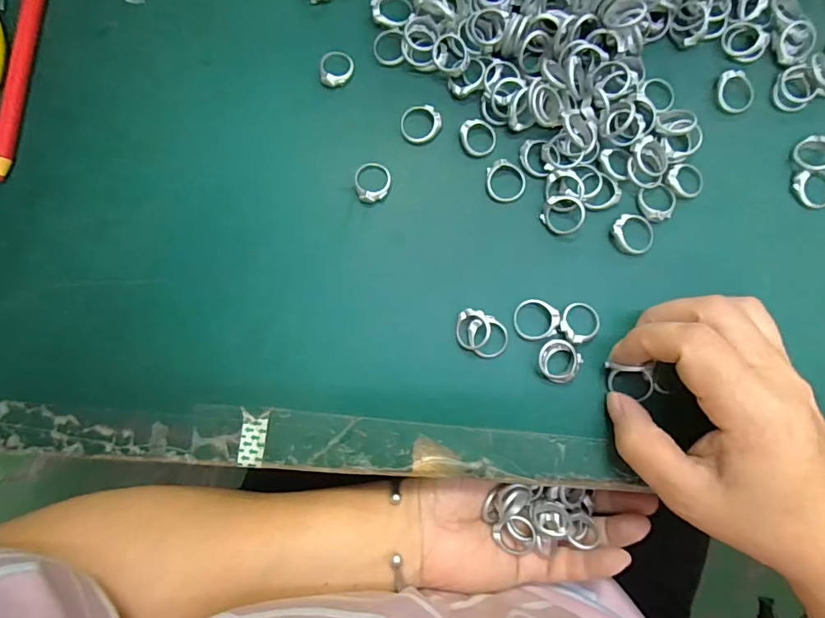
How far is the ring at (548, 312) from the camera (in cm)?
25.1
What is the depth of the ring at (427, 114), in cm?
26.7
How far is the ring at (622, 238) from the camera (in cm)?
25.7
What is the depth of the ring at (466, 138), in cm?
26.5
